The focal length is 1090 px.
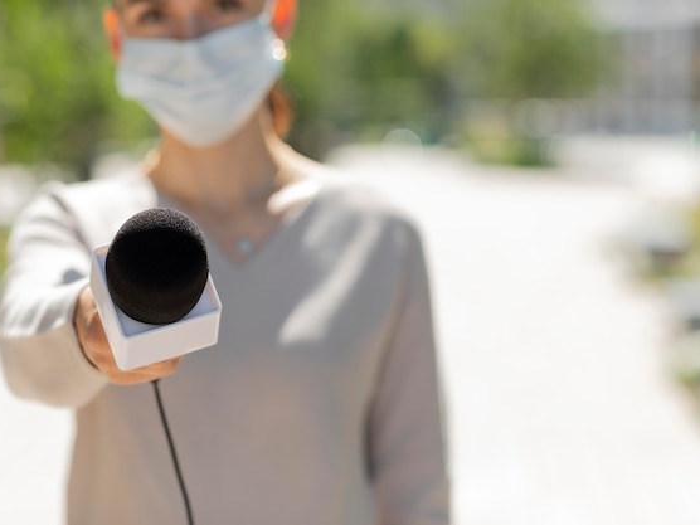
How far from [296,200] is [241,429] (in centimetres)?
41

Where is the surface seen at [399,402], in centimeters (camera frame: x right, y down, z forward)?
(9, 24, 186)

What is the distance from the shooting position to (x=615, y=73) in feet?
112

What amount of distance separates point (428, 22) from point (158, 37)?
182ft

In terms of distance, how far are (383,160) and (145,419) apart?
33861 mm

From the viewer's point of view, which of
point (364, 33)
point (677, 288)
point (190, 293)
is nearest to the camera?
point (190, 293)

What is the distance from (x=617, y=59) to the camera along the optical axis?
45217 mm

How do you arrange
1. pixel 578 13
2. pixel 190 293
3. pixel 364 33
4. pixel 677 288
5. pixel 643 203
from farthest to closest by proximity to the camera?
pixel 364 33
pixel 578 13
pixel 643 203
pixel 677 288
pixel 190 293

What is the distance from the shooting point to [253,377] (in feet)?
5.56

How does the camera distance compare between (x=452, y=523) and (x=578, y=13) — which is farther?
(x=578, y=13)

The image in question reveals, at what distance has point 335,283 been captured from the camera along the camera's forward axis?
5.86 feet

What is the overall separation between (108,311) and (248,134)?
738mm

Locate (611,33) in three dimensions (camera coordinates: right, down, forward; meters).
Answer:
(10.92, -9.58, 45.47)

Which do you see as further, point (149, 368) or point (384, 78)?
point (384, 78)

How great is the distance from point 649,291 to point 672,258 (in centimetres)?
117

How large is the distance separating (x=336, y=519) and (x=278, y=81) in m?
0.90

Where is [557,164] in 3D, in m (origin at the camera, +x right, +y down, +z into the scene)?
(5.88, -2.79, 30.88)

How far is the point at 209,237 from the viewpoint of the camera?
176 centimetres

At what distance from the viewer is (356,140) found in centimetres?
4457

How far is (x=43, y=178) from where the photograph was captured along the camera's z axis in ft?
44.5

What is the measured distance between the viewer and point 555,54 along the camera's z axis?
29687 mm

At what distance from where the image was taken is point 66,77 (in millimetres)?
12443

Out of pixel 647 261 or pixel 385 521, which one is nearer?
pixel 385 521
